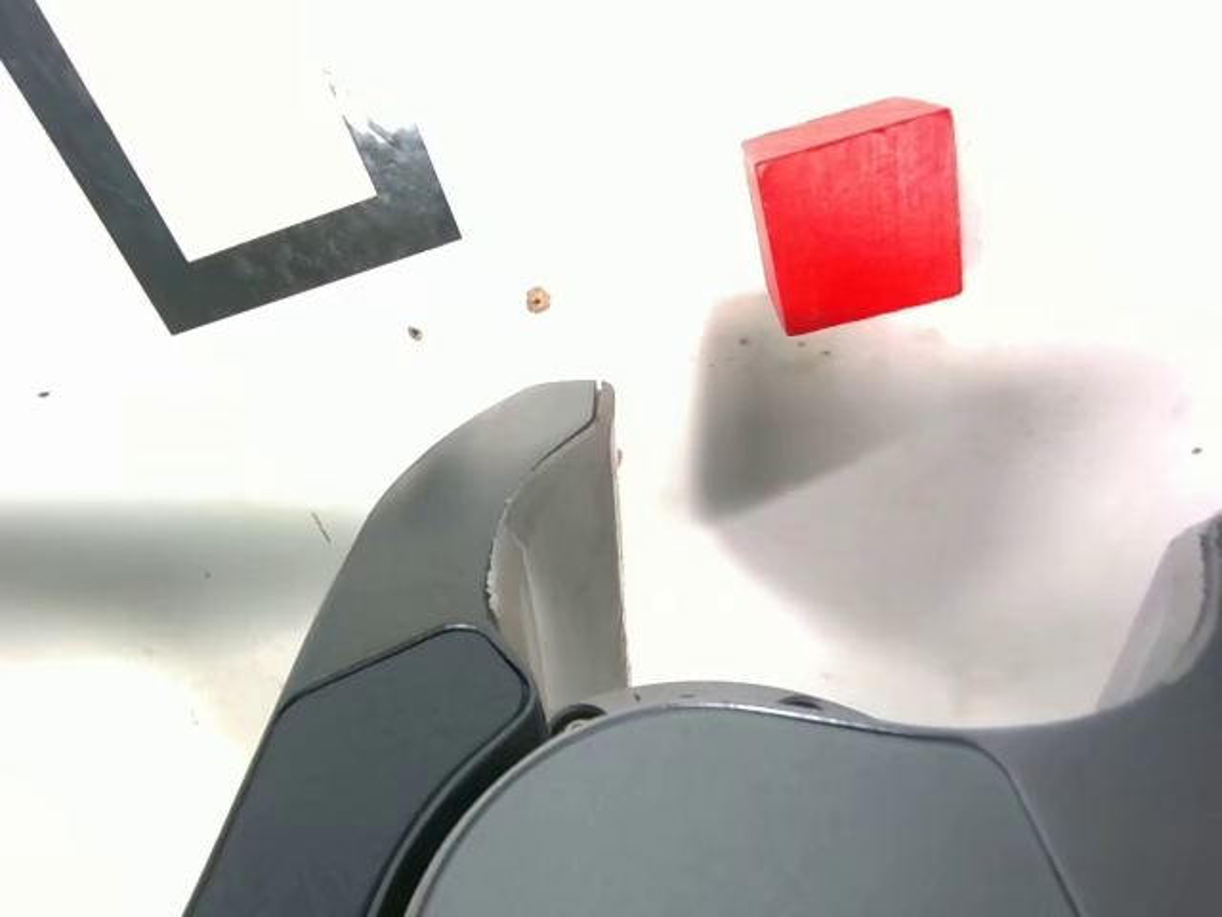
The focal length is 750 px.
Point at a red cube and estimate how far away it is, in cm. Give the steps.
Position in the image: (854, 190)
Endpoints: (759, 237), (958, 188)
Span in the image = √((958 - 759)² + (237 - 188)²) = 205 px
Actual span ≈ 4.1 cm
Distance = focal length × actual span / span in the image = 750 × 4.1 / 205 = 15.0 cm
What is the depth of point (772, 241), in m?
0.16
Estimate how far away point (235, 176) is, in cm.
19.8
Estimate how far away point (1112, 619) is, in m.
0.26
